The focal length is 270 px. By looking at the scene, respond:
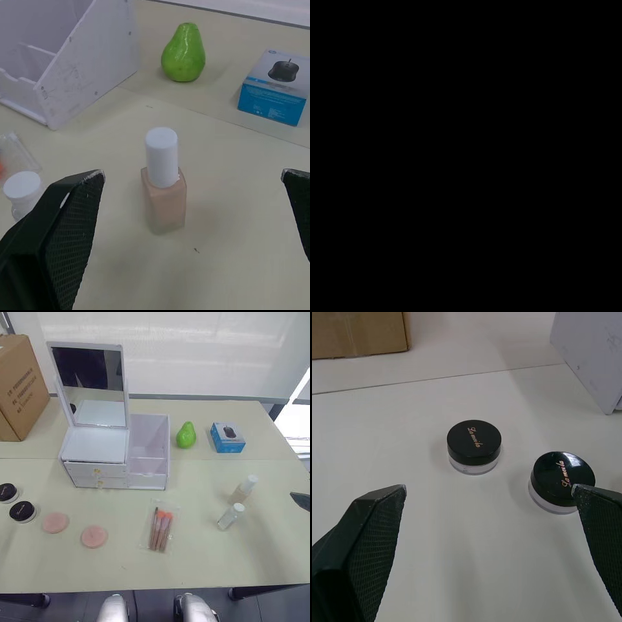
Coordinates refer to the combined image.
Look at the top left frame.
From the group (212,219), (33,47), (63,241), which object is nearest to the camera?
(63,241)

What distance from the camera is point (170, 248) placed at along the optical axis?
0.243 meters

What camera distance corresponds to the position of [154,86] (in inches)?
16.97

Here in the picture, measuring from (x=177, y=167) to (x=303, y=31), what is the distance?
521mm

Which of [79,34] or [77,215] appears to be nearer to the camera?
[77,215]

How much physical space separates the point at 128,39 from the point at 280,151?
276 millimetres

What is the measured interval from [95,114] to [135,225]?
7.45 inches

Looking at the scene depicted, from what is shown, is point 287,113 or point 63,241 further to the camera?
point 287,113

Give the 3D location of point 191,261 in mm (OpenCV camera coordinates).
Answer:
(32, 92, 233)

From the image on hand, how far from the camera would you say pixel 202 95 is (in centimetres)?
40.8

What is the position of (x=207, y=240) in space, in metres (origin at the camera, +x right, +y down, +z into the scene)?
(0.048, 0.078, 0.245)

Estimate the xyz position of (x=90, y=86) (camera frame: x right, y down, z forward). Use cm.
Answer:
(-9.1, -9.7, 38.8)

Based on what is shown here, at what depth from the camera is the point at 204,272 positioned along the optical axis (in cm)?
22.5

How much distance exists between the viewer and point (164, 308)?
0.208m

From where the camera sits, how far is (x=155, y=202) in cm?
21.5

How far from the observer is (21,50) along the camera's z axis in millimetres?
395

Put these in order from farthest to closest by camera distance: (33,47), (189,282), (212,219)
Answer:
(33,47)
(212,219)
(189,282)

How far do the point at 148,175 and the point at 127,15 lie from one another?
28.3 cm

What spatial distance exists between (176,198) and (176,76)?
0.254 m

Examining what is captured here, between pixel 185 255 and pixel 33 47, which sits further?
pixel 33 47

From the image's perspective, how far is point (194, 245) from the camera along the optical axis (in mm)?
243

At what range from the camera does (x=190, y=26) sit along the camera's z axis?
15.48 inches

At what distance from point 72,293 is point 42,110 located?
1.001 feet
